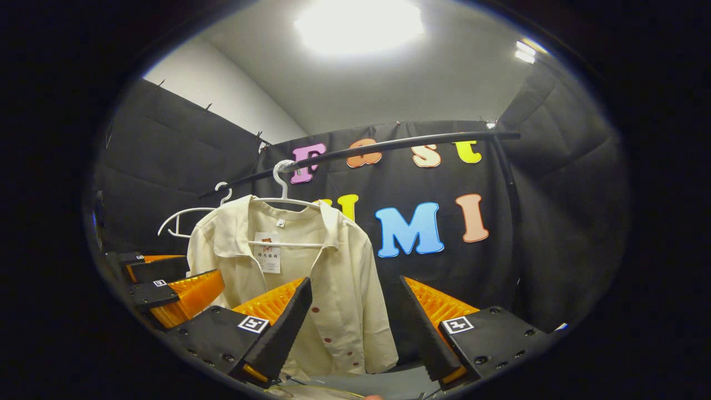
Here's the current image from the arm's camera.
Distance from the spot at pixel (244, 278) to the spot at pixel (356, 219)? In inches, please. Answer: 29.9
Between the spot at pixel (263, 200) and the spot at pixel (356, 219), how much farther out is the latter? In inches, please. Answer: 25.9
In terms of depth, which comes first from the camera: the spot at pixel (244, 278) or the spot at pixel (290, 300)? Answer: spot at pixel (290, 300)
